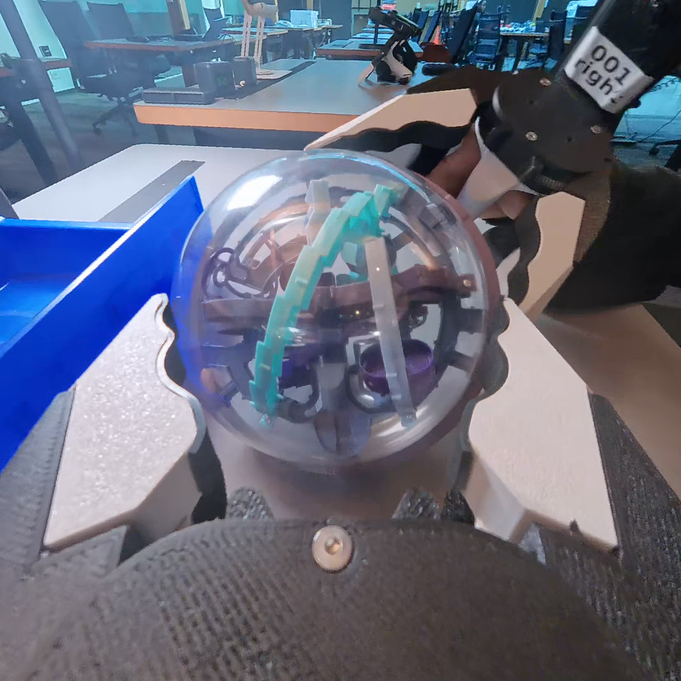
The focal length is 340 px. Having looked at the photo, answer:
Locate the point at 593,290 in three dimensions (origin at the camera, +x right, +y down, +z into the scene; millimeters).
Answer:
(236, -50, 316)

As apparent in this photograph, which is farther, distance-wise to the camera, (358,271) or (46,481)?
(358,271)

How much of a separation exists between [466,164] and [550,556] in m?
0.214

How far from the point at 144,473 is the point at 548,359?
0.101 metres

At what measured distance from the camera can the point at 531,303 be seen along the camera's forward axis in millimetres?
166

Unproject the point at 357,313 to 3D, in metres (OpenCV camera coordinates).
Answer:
(0.006, -0.010, 0.114)

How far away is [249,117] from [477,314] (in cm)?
69.2

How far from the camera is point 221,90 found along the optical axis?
0.701 meters

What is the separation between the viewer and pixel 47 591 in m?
0.051

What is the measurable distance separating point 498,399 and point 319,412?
60 millimetres

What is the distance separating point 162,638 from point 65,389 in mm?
166

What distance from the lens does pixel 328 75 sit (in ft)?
3.431

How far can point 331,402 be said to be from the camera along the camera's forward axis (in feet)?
0.392

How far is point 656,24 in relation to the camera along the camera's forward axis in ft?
0.453

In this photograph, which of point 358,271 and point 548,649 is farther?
point 358,271

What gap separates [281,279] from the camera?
11.6 centimetres

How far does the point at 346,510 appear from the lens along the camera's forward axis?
19.0 cm

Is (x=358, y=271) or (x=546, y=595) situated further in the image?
(x=358, y=271)

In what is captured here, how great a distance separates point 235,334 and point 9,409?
0.101 meters

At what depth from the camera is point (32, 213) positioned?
427 millimetres

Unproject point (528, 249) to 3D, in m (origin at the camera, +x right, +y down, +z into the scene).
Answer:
(0.102, -0.051, 0.181)
